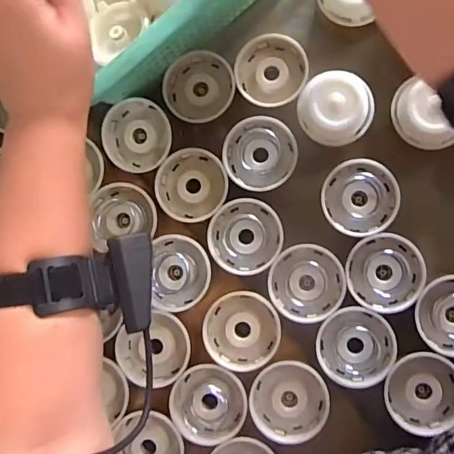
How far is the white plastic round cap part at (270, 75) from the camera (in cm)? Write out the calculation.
Endpoints: (233, 70), (309, 70)
Actual size ≈ 7.0 cm
Size in the image = 309 − 233 = 76 px
Focal length ≈ 440 px
Depth = focal length × actual size / size in the image = 440 × 7.0 / 76 = 40.5 cm
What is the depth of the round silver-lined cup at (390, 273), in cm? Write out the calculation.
Endpoints: (345, 273), (426, 273)
Actual size ≈ 7.5 cm
Size in the image = 426 − 345 = 81 px
Depth = focal length × actual size / size in the image = 440 × 7.5 / 81 = 40.7 cm
